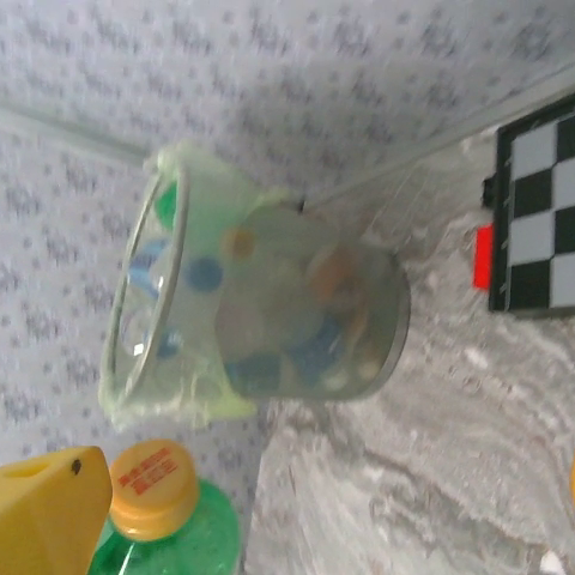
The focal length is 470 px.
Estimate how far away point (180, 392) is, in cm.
43.3
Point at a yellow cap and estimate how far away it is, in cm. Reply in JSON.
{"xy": [155, 478], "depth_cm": 15.5}
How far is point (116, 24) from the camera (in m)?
0.492
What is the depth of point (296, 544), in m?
0.642
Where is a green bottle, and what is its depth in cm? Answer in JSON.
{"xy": [173, 526], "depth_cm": 15.6}
